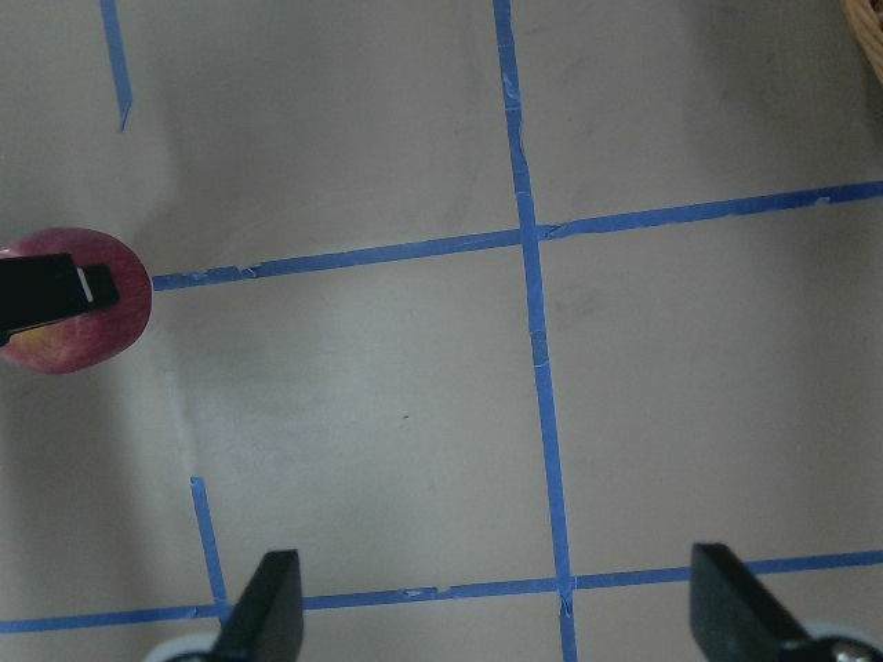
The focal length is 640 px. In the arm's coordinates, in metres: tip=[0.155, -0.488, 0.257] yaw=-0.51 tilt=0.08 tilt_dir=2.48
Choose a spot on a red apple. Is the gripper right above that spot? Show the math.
Red apple: at (75, 344)
Going straight down, the gripper lands at: (494, 379)
Gap right in the picture: about -0.211 m
Gap up in the picture: about 0.039 m
Picture right, in the arm's axes = (cos(yaw), sin(yaw)) = (cos(-0.51), sin(-0.51)) = (0.873, -0.488)
Picture up, in the arm's axes = (-sin(yaw), cos(yaw)) = (0.488, 0.873)
Move = gap right * picture right + gap up * picture up = -0.211 * (0.873, -0.488) + 0.039 * (0.488, 0.873) = (-0.165, 0.137) m
New position = tip + move = (0.155, -0.488) + (-0.165, 0.137) = (-0.010, -0.351) m
Length of the move = sqrt((-0.165)^2 + 0.137^2) = 0.214 m
Lined up (within 0.02 m)? 0.214 >= 0.02, so no
